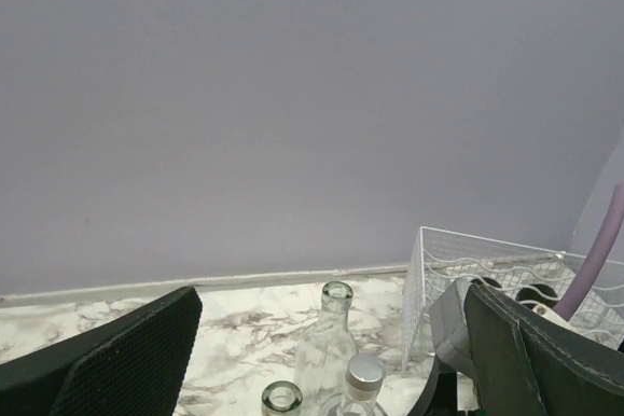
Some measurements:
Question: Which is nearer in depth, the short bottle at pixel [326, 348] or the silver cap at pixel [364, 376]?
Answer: The silver cap.

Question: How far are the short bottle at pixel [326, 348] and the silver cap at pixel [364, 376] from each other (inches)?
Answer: 3.0 inches.

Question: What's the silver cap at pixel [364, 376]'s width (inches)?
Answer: 1.3 inches.

